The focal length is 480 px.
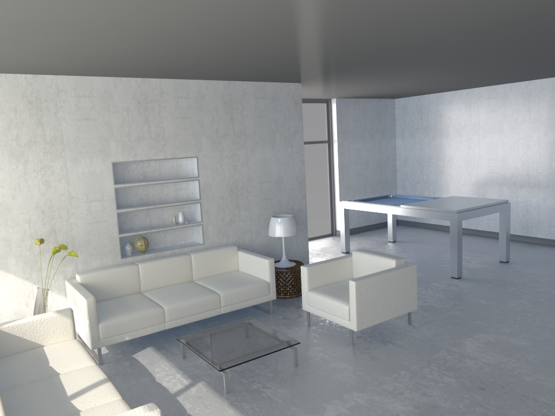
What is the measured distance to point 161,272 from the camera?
4.91 metres

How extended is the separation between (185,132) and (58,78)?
52.5 inches

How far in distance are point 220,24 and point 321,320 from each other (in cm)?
303

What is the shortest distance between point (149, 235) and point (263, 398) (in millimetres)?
2527

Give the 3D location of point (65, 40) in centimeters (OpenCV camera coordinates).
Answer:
(-136, -107, 308)

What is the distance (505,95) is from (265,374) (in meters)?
6.14

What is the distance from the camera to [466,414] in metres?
3.07

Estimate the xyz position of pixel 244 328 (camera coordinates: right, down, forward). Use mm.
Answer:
(-286, 1051, 4189)

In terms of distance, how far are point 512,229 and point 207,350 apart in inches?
233

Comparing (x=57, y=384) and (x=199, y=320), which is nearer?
(x=57, y=384)

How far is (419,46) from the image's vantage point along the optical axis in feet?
12.9

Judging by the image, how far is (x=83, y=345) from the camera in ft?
11.7

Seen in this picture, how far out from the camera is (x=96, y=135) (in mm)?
4664

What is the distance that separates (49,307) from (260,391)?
2.33m

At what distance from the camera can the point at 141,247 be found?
507cm

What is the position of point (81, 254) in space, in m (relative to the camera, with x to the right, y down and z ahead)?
(-1.91, 0.46, 4.67)

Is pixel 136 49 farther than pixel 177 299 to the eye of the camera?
No

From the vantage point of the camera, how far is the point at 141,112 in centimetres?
490

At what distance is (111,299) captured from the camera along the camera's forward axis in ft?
15.1

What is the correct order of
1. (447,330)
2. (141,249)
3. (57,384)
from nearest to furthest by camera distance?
(57,384) < (447,330) < (141,249)

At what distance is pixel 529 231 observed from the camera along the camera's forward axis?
7.51 m

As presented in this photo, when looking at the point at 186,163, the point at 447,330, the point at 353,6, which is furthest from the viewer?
the point at 186,163

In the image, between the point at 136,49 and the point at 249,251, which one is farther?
the point at 249,251
